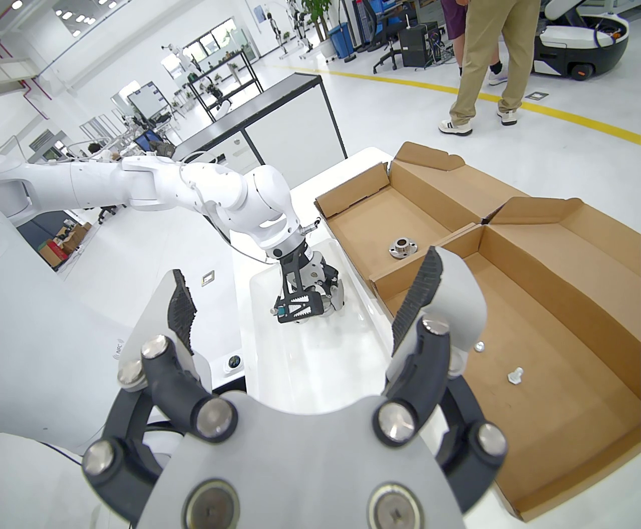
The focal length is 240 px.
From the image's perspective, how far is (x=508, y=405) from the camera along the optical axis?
28.6 cm

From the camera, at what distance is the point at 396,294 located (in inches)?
17.59

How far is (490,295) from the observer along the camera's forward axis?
0.379 metres

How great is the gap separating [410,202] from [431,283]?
560 millimetres

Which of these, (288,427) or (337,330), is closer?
(288,427)

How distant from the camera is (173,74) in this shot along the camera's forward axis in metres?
4.791

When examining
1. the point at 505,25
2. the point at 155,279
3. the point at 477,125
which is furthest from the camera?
the point at 155,279

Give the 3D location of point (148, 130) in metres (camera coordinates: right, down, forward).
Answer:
(-2.718, -2.115, 4.019)

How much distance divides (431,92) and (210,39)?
4.852 metres

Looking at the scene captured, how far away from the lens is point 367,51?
414.4 centimetres

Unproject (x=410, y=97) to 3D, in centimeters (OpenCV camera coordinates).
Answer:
(106.5, -165.4, 245.3)

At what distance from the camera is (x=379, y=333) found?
414 millimetres

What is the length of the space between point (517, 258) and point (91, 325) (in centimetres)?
69.1

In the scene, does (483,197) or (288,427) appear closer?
(288,427)

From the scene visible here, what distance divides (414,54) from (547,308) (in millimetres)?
3743

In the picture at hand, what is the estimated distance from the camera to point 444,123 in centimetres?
185.0

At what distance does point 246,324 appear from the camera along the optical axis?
21.65 inches

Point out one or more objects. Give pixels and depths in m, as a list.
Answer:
- flanged metal hub [401, 247]: 0.489 m
